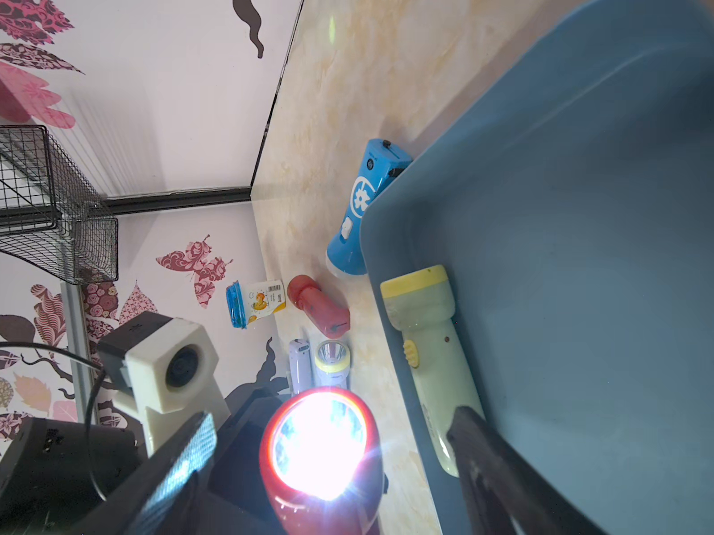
Input: How much do the fingers need to go left or right to get in line with the red flashlight located at [321, 454] in centimetres?
Output: left 0.5
Input: How far should the end effector advance along its axis to be level with the red flashlight located at [321, 454] in centimetres? Number only.
Output: 0.5
Input: How far is the red flashlight located at [321, 454] displaced vertically from the end effector's aim, in the end effector frame in centimetres?
Output: down 2.1
